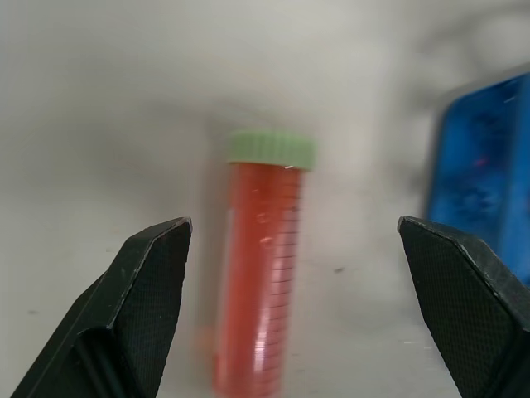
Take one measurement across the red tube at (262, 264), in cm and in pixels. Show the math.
Real span ≈ 2.9 cm
Endpoints: (224, 262), (293, 267)
Span in pixels = √((293 - 224)² + (267 - 262)²) = 69 px
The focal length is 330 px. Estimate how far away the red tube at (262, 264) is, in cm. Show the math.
Distance from the camera = focal length × real span / span in pixels = 330 × 2.9 / 69 = 13.9 cm
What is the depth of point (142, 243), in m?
0.07
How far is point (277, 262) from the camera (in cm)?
13.6
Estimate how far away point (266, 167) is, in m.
0.13
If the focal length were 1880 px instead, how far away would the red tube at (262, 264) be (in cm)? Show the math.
Distance from the camera = focal length × real span / span in pixels = 1880 × 2.9 / 69 = 79.0 cm
